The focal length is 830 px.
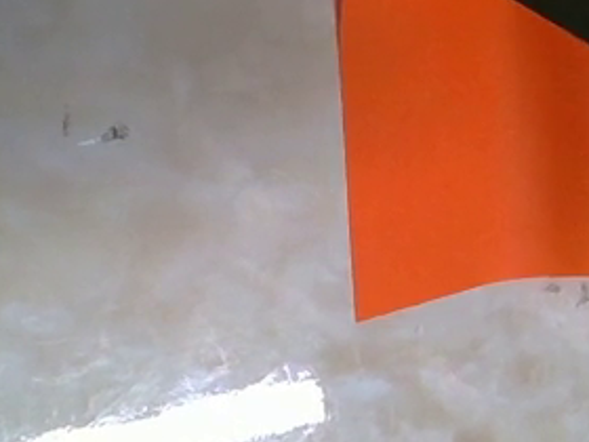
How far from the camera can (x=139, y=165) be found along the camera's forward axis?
0.167 meters

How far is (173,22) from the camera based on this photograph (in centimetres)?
16.6

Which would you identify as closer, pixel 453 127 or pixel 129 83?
pixel 129 83

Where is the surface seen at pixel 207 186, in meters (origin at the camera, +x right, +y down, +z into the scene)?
(-0.018, -0.008, 0.175)

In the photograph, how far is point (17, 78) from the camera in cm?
15.1

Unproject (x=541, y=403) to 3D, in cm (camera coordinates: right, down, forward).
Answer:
(7.1, 5.1, 24.2)

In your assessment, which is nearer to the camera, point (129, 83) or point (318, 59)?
point (129, 83)

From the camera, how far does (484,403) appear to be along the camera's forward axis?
229 mm

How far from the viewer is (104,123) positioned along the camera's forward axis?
16.1 centimetres

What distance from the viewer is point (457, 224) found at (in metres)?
0.215

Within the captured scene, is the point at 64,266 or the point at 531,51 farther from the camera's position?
the point at 531,51

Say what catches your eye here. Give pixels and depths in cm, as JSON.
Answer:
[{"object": "paper", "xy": [524, 123], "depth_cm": 22.1}]

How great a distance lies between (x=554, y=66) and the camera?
0.216m

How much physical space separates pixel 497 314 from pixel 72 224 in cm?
12.0

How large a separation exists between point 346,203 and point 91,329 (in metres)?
0.065

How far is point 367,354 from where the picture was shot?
205 mm

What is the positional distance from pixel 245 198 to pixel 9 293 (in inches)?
2.05

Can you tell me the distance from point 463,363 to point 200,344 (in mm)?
78
